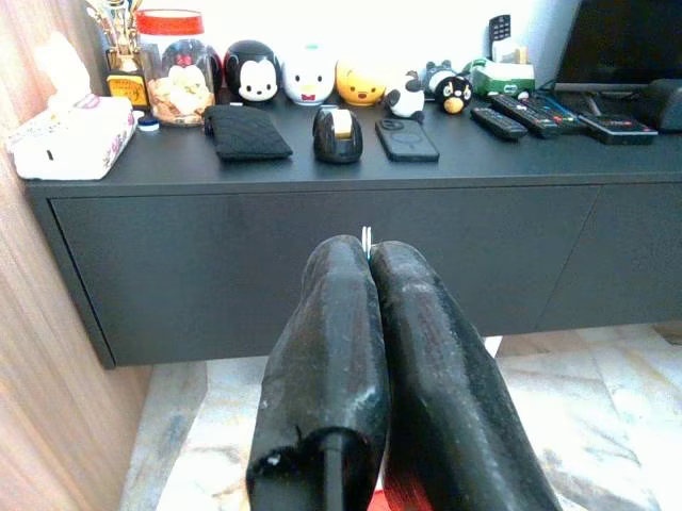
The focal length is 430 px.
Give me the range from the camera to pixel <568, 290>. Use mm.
I'd estimate 800 millimetres.
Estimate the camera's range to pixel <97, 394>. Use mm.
About 700 millimetres.
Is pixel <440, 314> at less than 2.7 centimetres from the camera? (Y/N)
N
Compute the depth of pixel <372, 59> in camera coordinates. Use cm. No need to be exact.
I'd estimate 83 centimetres.
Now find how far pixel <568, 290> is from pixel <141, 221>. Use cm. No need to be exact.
Approximately 74 centimetres.
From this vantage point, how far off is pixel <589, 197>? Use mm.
About 680 millimetres.
